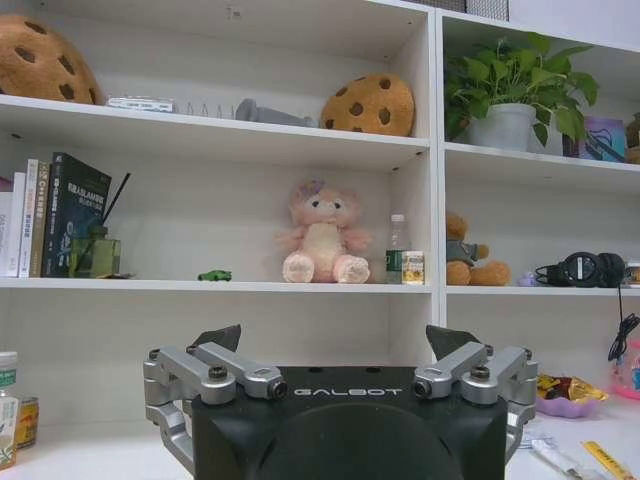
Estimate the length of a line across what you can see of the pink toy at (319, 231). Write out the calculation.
Physical size ≈ 18.5 cm
Opposite edges: (292, 231), (366, 232)
Apparent size = √((366 - 292)² + (232 - 231)²) = 74 px
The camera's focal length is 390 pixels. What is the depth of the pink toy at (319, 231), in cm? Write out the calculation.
Distance = focal length · physical size / apparent size = 390 · 18.5 / 74 = 97.5 cm
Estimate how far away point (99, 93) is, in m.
0.933
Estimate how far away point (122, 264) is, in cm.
97.0
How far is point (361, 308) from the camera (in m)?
1.100
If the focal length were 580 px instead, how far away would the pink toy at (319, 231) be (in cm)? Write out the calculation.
Distance = focal length · physical size / apparent size = 580 · 18.5 / 74 = 145.0 cm
